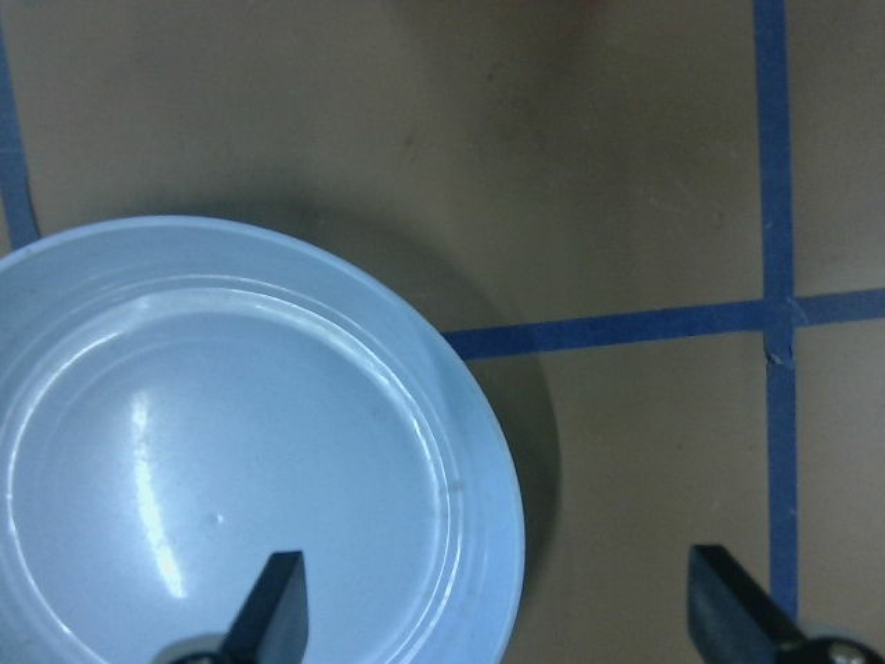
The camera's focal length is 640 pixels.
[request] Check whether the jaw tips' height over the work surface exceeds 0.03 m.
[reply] yes
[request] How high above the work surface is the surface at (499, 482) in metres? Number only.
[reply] 0.019
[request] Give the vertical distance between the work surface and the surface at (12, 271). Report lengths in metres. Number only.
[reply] 0.023
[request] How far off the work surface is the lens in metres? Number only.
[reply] 0.206
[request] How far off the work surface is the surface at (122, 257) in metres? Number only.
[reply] 0.017
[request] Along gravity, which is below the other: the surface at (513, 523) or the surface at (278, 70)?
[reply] surface at (278, 70)
